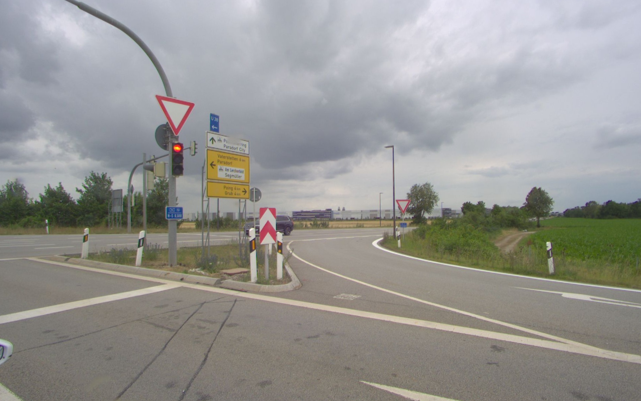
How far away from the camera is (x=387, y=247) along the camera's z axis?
2098 cm

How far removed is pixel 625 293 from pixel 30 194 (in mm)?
50287

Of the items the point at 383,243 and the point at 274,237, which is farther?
the point at 383,243

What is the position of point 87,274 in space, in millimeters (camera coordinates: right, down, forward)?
(-5844, 1775, 8592)

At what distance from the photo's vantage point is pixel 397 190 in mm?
26390

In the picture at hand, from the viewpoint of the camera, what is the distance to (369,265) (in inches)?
457

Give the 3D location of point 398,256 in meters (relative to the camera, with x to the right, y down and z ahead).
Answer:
(3.53, 2.45, 15.55)

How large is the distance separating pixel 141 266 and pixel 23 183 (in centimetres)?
4045

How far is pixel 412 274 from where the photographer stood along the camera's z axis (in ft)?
31.0

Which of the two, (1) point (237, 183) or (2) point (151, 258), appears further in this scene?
(1) point (237, 183)

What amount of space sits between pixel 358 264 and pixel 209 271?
5.23m

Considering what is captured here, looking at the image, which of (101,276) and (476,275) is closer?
(101,276)

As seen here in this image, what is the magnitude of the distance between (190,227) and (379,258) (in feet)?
88.5

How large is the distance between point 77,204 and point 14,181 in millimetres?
6763

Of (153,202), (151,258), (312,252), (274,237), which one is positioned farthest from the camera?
(153,202)

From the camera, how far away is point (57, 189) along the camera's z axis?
39.9 m

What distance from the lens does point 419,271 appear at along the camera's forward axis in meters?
10.3

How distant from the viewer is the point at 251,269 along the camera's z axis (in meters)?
8.09

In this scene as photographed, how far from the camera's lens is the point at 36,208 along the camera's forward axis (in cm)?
3883

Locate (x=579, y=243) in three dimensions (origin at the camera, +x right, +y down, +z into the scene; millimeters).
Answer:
(23263, 3753, 31086)

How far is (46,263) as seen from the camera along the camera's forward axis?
33.7 ft

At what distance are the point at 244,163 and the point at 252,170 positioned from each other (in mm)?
2236

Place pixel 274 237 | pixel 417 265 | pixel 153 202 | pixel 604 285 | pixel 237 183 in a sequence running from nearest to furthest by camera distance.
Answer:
pixel 274 237 → pixel 604 285 → pixel 417 265 → pixel 237 183 → pixel 153 202
